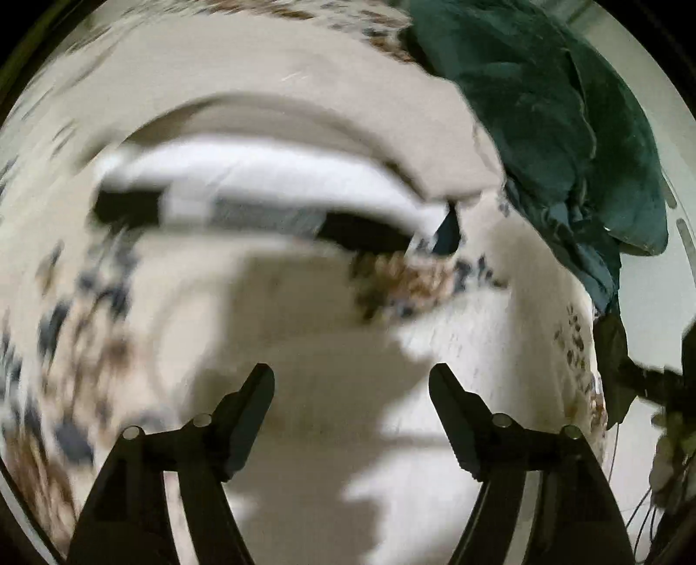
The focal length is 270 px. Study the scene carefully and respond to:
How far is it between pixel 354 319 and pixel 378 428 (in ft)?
0.239

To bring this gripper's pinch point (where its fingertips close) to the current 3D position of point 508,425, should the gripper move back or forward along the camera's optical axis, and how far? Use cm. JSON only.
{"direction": "back", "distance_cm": 6.6}

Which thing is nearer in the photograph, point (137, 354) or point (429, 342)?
point (137, 354)

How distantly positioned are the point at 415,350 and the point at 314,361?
71 mm

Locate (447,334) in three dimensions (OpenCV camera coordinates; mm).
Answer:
(73, 30, 192)

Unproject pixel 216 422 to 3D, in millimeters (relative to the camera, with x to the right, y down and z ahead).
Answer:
(-42, 39, 68)

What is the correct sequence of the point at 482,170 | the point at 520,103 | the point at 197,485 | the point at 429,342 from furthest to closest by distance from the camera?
the point at 520,103 > the point at 429,342 > the point at 482,170 > the point at 197,485

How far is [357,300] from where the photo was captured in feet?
0.572

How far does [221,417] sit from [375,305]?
126 millimetres

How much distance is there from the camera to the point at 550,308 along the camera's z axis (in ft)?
0.873

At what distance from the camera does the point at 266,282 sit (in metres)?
0.155

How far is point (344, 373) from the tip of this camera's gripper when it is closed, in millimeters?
31

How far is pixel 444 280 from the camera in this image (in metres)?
0.205

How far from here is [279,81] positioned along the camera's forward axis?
0.304 feet

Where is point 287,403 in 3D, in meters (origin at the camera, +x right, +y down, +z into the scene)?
(-0.037, 0.062, 0.142)

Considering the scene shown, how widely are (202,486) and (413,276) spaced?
180 mm

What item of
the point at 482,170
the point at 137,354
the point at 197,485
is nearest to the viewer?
the point at 197,485

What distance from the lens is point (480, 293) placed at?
218mm

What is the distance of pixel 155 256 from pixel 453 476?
259 millimetres

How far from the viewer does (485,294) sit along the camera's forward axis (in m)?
0.220

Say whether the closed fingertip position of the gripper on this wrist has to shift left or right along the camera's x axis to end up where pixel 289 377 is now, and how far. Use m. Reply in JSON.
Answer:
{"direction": "left", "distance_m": 0.036}

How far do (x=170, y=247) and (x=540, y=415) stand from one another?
1.197 ft

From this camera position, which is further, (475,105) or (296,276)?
(475,105)

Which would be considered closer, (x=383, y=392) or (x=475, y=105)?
(x=383, y=392)

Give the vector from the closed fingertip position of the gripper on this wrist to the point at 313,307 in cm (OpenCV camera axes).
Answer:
(-2.3, -2.7, 3.3)

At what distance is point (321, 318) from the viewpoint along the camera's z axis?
163mm

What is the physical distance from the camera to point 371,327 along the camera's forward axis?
173mm
